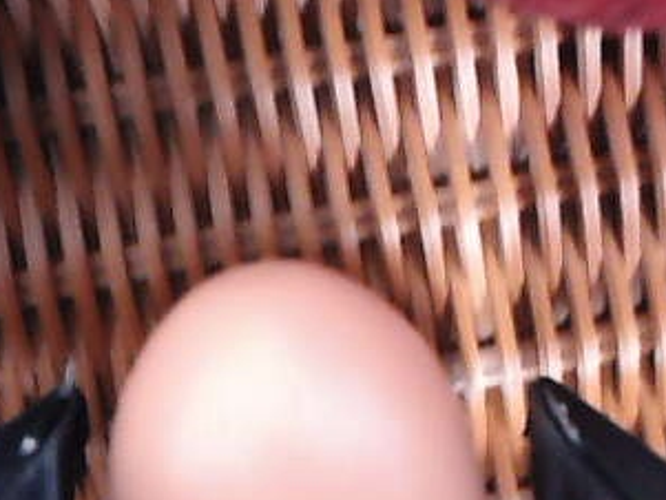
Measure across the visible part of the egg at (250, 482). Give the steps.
Actual size ≈ 4.0 cm
Edge pixels: (109, 482), (483, 482)
Size in the image = 483 - 109 = 374 px
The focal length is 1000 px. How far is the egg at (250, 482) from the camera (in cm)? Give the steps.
Distance from the camera = focal length * actual size / size in the image = 1000 * 4.0 / 374 = 10.7 cm
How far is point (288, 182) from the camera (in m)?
0.131
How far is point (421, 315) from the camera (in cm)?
13.4
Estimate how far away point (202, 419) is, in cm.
10.3
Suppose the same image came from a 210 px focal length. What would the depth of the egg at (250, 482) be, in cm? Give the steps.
Distance from the camera = focal length * actual size / size in the image = 210 * 4.0 / 374 = 2.2 cm
